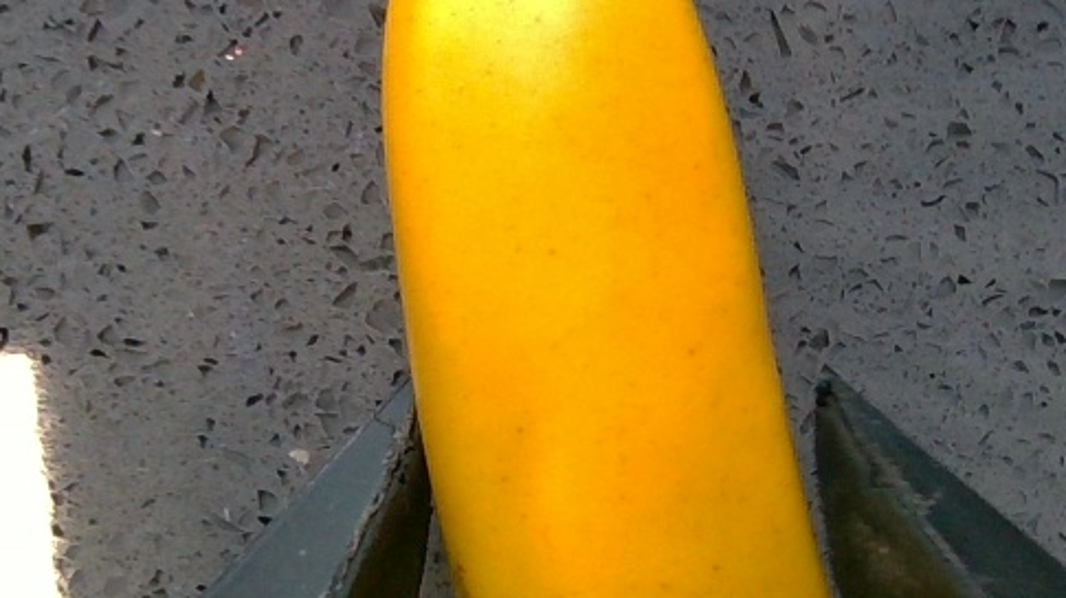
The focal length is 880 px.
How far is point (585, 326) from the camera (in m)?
0.073
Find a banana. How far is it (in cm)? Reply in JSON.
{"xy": [609, 440], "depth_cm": 7.2}
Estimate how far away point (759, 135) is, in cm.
11.4
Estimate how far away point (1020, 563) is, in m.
0.069
